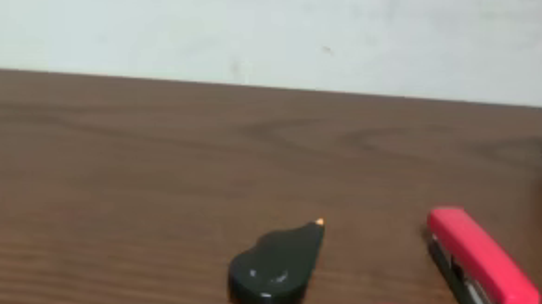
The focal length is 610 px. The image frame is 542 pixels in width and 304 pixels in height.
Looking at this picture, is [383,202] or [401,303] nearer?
[401,303]

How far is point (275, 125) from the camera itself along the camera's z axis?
1.785ft

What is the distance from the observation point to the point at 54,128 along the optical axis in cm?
51.4

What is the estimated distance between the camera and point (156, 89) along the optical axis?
597 mm

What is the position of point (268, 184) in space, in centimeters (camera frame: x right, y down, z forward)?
(-0.3, 2.5, 45.9)

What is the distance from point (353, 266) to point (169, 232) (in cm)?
12.2

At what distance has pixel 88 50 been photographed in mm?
607

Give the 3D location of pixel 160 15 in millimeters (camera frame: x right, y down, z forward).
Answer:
(-108, -131, 586)

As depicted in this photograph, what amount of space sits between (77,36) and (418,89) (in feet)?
1.130

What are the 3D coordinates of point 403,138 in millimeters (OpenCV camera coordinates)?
(116, -11, 542)

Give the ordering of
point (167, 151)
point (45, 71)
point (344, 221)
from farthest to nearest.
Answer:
point (45, 71), point (167, 151), point (344, 221)

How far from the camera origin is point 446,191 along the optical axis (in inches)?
18.45

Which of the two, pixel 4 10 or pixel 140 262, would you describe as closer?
pixel 140 262

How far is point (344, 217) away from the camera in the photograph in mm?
426

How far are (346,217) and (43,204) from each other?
0.699 feet

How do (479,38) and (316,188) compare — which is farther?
(479,38)

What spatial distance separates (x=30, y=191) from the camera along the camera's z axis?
429 millimetres

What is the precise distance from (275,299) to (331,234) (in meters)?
0.094

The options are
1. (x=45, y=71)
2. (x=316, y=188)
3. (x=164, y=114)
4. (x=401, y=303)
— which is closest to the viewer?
(x=401, y=303)

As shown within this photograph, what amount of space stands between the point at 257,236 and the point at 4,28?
0.373m

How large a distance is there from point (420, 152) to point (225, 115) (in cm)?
17.5

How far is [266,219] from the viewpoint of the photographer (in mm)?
419

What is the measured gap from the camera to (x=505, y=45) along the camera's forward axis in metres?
0.586
